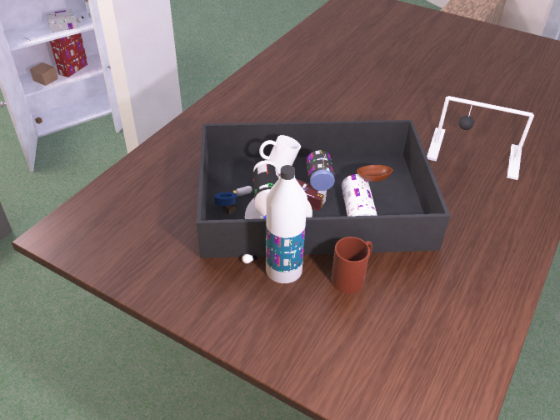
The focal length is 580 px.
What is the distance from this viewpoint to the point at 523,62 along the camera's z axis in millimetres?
2169

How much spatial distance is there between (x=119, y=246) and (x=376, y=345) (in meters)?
0.67

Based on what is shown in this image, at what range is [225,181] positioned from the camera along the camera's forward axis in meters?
1.64

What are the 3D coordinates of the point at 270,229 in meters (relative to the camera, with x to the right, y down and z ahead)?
(-0.021, 0.043, 1.273)

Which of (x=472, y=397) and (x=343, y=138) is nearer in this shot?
(x=472, y=397)

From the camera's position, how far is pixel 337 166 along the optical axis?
5.562 feet

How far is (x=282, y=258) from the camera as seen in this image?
131.5 cm

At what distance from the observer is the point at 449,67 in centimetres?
213.6

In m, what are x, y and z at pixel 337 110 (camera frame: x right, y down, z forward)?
(0.188, -0.328, 1.914)

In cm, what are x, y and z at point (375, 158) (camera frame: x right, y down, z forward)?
(28.3, -15.2, 172.5)

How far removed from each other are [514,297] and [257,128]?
2.639ft

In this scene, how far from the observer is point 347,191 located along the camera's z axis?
1.52m

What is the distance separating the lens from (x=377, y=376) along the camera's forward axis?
1.20 m

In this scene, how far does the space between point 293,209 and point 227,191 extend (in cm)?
43.0

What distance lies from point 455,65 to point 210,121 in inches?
37.43

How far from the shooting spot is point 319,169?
151.5 cm

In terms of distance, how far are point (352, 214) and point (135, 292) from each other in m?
0.56

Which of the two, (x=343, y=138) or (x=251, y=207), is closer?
(x=251, y=207)

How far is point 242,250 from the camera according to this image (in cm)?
141.7

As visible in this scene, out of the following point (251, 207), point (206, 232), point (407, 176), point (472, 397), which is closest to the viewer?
point (472, 397)

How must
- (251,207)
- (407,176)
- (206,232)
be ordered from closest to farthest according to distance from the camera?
1. (206,232)
2. (251,207)
3. (407,176)

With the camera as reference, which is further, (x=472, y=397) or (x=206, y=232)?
(x=206, y=232)

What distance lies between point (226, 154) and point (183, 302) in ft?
1.76
